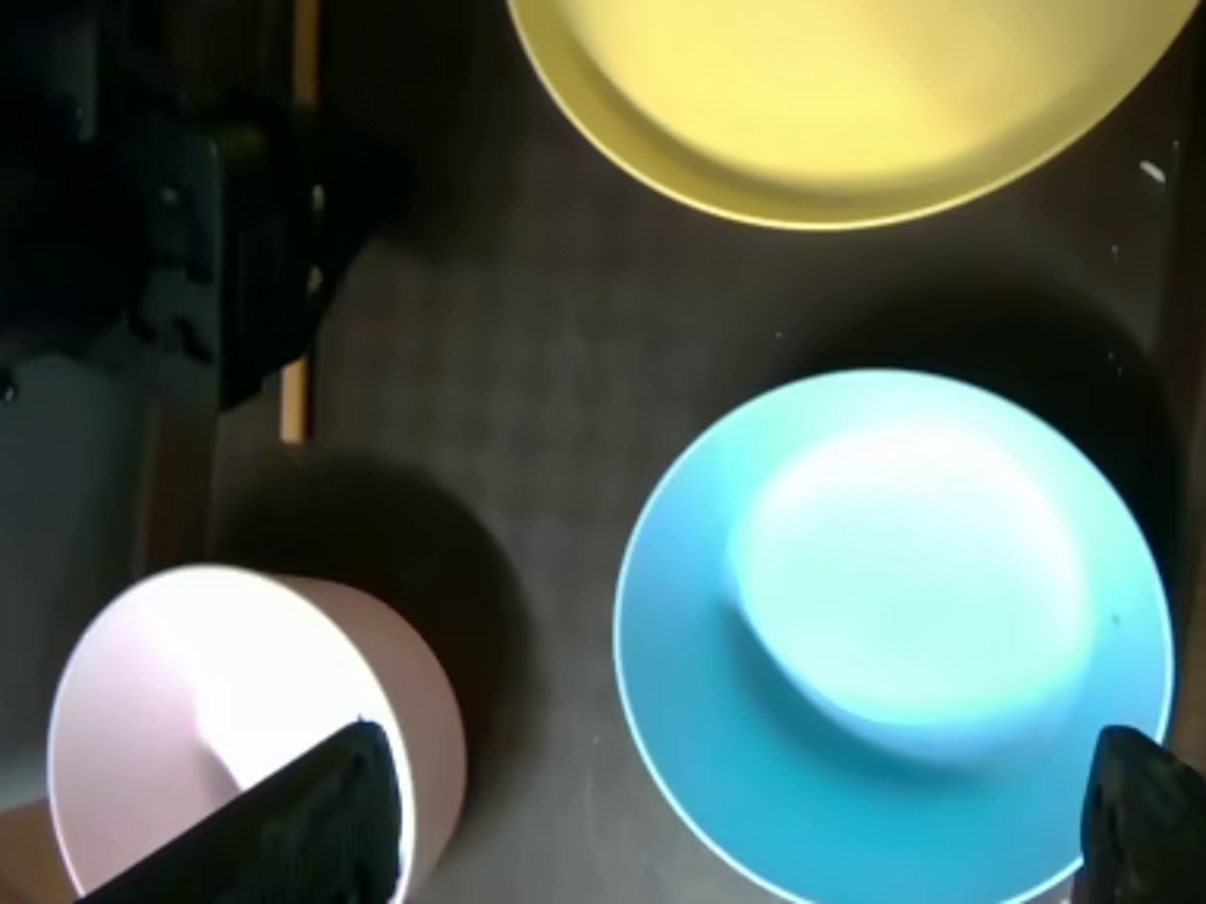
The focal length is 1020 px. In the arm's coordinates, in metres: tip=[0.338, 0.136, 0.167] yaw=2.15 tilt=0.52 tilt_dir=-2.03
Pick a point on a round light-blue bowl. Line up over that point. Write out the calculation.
Round light-blue bowl: pixel (896, 839)
Where the gripper would land: (919, 588)
Gap right in the image ~ -0.004 m
Gap up in the image ~ -0.059 m
Image right, in the arm's axes = (cos(yaw), sin(yaw)) = (cos(2.15), sin(2.15)) = (-0.547, 0.837)
Image up, in the arm's axes = (-sin(yaw), cos(yaw)) = (-0.837, -0.547)
Move = gap right * image right + gap up * image up = -0.004 * (-0.547, 0.837) + (-0.059) * (-0.837, -0.547) = (0.052, 0.029) m
New position = tip + move = (0.338, 0.136) + (0.052, 0.029) = (0.390, 0.165) m
Distance to move = sqrt(0.052**2 + 0.029**2) = 0.060 m
Lined up before moving (within 0.02 m)? 0.060 >= 0.02, so no
